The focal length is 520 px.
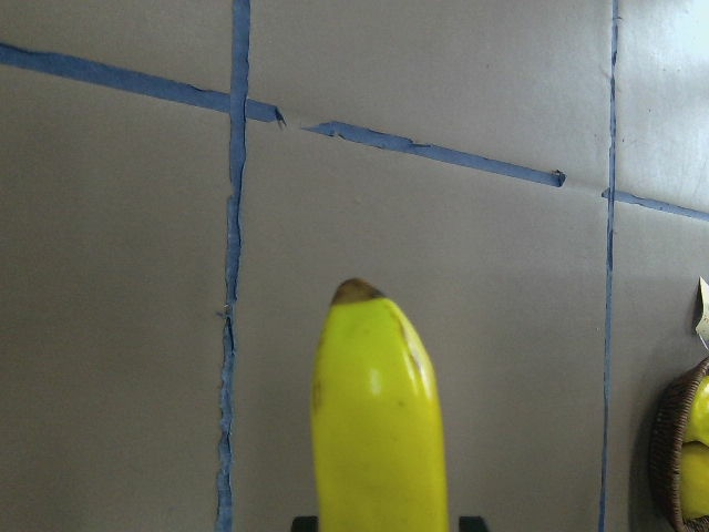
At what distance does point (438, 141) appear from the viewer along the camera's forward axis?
0.360 metres

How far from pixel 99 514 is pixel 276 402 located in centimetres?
9.7

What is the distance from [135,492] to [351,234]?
0.178m

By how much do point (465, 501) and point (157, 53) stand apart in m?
0.354

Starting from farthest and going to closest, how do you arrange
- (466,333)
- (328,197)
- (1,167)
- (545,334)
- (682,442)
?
(682,442) → (545,334) → (466,333) → (328,197) → (1,167)

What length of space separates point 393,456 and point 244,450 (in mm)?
155

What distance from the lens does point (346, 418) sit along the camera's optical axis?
14.8 centimetres

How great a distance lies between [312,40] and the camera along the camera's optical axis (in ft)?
0.974

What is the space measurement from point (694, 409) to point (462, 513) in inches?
12.16

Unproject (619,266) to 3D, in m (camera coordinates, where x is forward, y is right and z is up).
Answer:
(0.517, 0.266, 0.002)

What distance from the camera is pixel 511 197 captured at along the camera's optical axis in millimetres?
410

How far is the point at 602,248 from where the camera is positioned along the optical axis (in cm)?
49.6

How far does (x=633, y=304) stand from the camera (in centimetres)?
53.4

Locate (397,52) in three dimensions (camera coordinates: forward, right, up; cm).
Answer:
(33.6, 2.7, 14.1)

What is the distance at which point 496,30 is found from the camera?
0.397 meters

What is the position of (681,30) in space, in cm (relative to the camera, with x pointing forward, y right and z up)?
(60.5, 38.7, 28.2)

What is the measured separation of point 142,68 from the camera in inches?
9.49

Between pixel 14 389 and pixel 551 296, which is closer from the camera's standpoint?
pixel 14 389

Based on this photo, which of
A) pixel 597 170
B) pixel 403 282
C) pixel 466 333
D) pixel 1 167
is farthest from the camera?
pixel 597 170

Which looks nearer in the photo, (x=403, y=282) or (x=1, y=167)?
(x=1, y=167)

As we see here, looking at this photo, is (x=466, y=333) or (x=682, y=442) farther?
(x=682, y=442)

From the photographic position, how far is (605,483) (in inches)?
19.86

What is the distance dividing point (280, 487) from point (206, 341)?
9.5 centimetres
